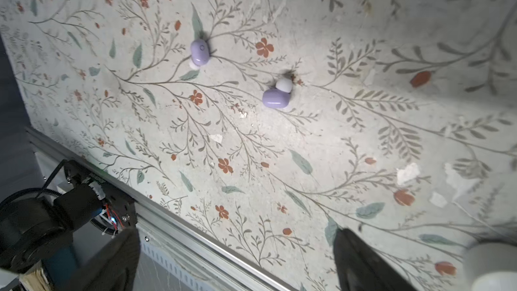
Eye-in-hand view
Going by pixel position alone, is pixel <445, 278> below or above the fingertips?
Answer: below
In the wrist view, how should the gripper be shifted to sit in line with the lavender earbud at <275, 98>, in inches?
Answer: 1.1 to the right, 0.9 up
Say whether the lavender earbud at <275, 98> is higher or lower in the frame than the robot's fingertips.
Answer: higher
